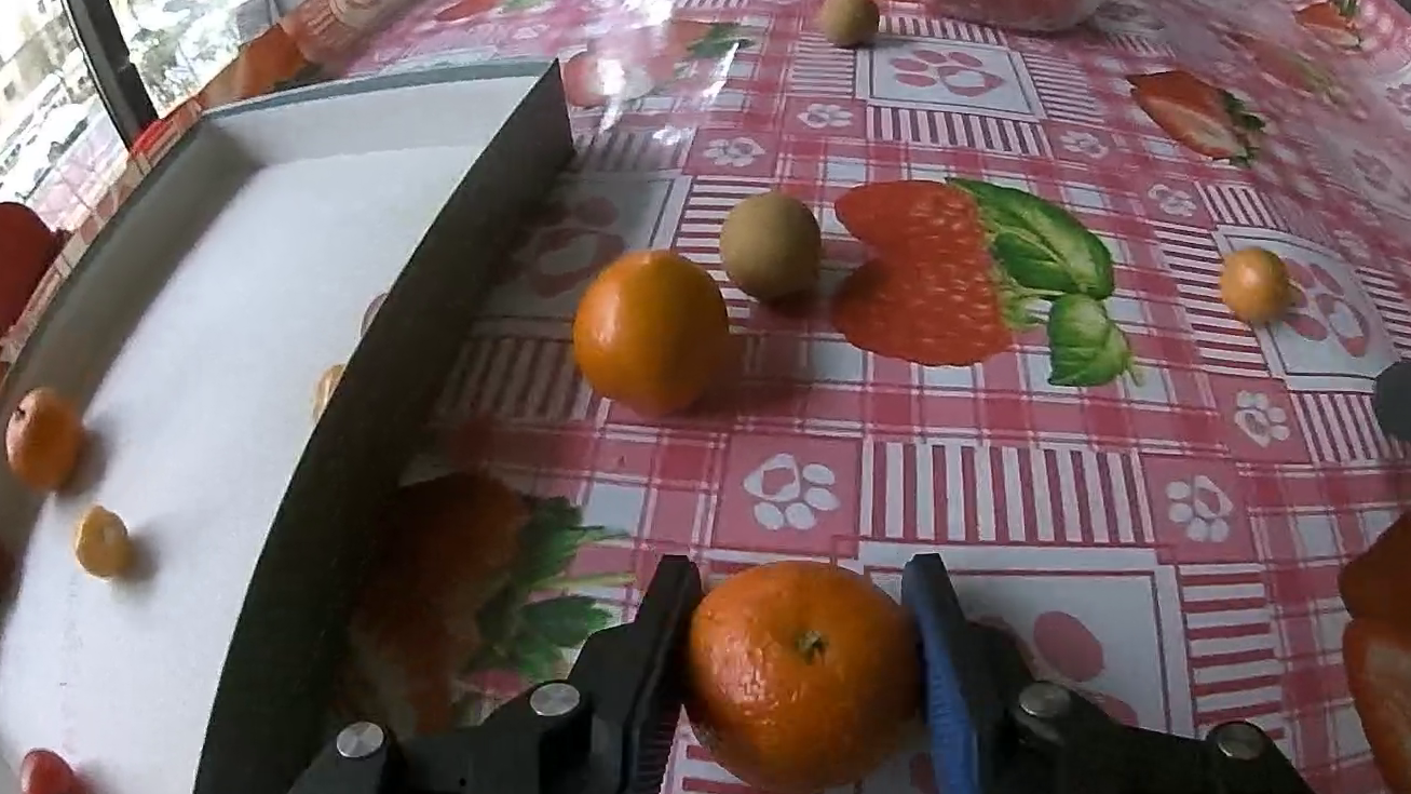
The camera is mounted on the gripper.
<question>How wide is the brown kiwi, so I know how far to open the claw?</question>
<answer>~26 millimeters</answer>
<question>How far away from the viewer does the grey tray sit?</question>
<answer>~128 millimeters</answer>
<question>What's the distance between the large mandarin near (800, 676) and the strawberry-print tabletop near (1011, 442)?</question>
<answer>~85 millimeters</answer>
